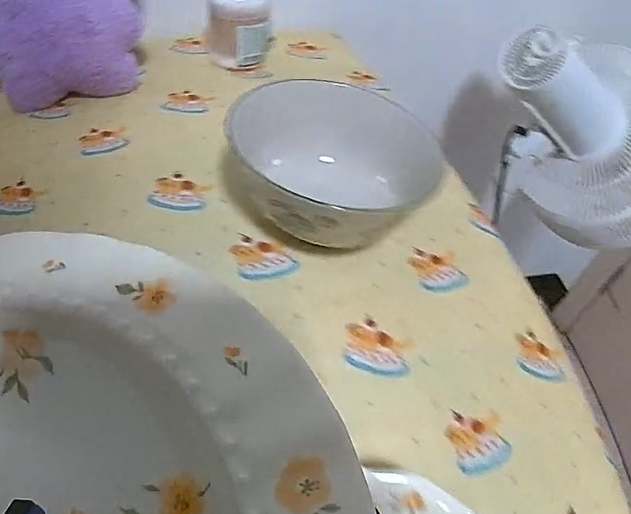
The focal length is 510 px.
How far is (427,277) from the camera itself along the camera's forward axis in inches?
12.74

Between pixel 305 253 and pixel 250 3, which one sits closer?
pixel 305 253

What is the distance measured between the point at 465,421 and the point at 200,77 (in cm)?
35.6

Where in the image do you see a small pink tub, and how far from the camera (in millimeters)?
(239, 26), 422 millimeters

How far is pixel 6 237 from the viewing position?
13.5 centimetres

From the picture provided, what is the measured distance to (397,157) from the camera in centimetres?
31.8

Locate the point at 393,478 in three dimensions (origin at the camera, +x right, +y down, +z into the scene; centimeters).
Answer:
(3.4, 8.5, 18.9)

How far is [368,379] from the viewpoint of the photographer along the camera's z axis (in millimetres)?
266

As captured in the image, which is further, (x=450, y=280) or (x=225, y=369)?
(x=450, y=280)

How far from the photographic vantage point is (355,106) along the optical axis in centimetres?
32.7

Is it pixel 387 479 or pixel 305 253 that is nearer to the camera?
pixel 387 479

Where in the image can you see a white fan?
[609,138]

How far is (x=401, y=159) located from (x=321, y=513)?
0.257 metres

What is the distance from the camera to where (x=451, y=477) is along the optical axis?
0.239m

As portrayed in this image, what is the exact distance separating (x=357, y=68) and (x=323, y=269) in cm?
27.4

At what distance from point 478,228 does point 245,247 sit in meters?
0.174

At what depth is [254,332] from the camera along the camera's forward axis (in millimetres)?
115

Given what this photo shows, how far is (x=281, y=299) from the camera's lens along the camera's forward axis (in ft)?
0.949

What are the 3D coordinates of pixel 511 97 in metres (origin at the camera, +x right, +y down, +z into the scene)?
(0.316, -0.261, 0.739)
